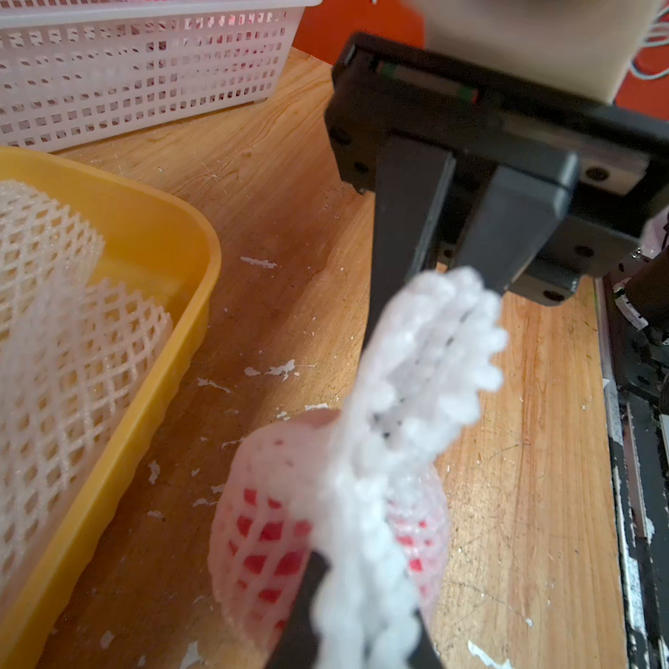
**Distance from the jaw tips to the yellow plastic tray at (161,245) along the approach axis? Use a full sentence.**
The gripper's remaining advance to be level with the yellow plastic tray at (161,245) is 16.8 centimetres.

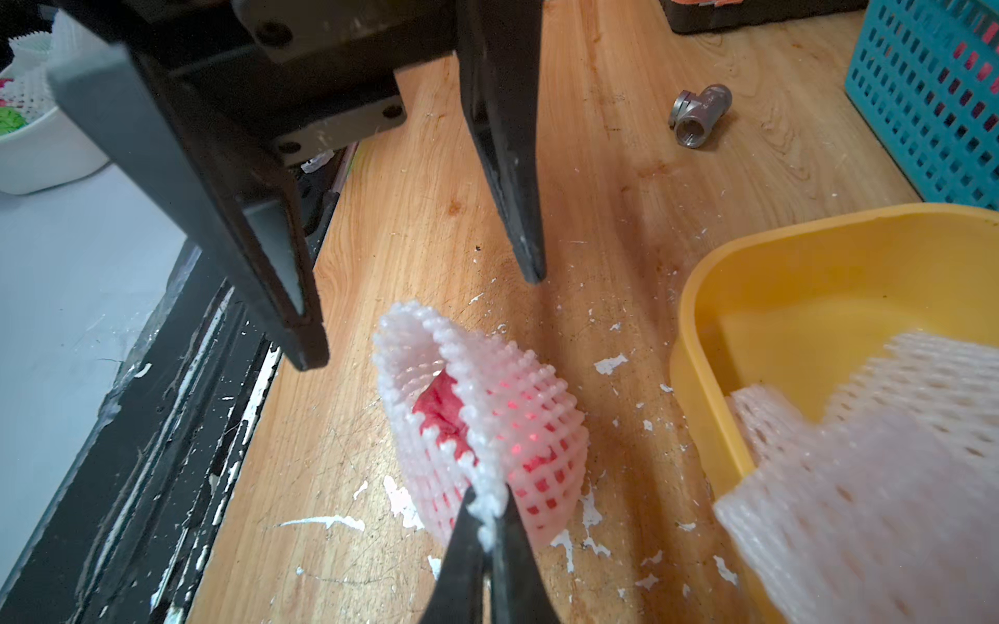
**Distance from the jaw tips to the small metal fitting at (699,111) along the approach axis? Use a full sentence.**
The gripper's remaining advance to be level with the small metal fitting at (699,111) is 24.7 centimetres.

